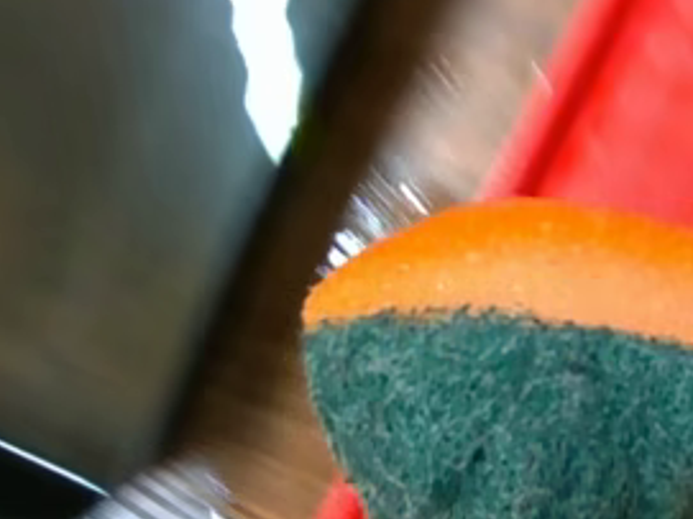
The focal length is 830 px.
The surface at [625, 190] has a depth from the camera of 24.4 cm.
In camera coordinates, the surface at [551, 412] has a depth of 6.9 cm.
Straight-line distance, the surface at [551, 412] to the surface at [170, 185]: 22.6 cm.
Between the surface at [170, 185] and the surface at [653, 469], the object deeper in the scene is the surface at [170, 185].
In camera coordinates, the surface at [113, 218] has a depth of 28.4 cm.
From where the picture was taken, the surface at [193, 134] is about 28.0 cm away.
